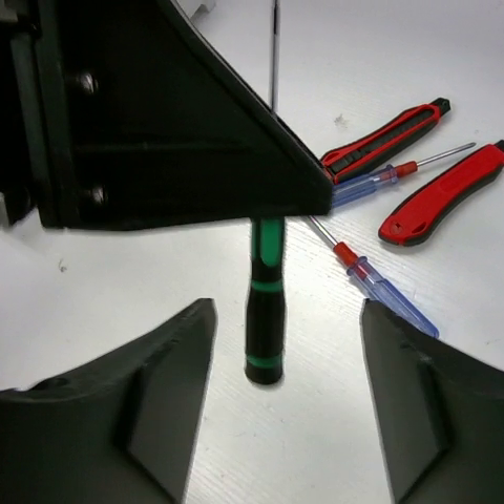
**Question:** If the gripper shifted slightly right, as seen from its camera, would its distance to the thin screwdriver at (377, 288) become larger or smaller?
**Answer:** Smaller.

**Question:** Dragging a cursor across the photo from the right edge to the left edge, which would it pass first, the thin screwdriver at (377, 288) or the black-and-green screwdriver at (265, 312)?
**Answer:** The thin screwdriver.

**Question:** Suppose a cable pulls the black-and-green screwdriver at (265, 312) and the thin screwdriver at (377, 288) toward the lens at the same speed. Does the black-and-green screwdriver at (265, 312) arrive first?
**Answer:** Yes.

